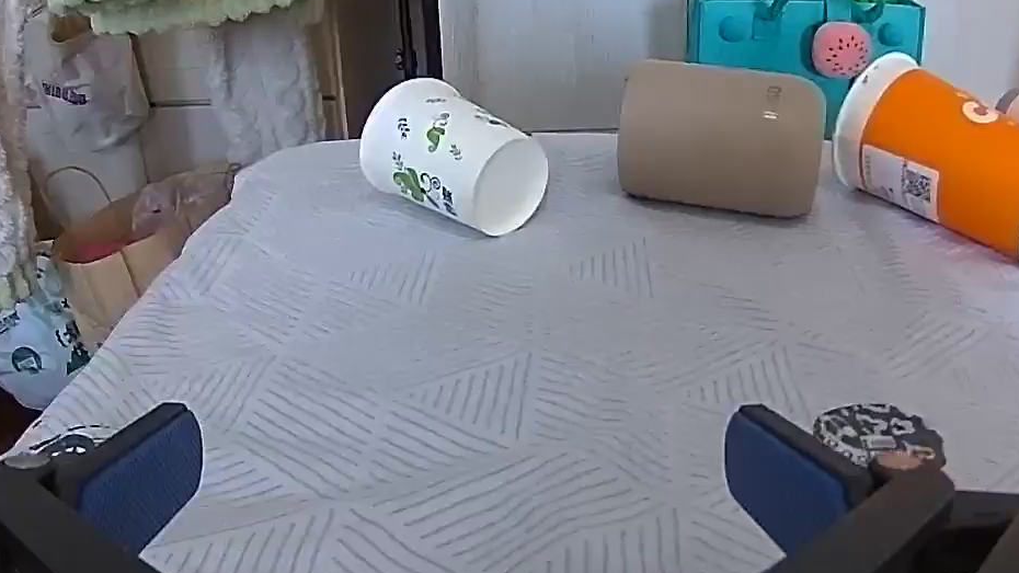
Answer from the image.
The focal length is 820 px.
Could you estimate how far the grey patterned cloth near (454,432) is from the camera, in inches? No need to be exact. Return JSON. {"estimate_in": 11}
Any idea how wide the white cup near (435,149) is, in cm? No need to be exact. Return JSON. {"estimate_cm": 6}
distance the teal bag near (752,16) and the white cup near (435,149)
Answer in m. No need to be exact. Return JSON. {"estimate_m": 0.63}
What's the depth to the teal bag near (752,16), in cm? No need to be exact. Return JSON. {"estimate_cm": 88}
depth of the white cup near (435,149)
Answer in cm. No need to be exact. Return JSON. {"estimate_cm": 41}
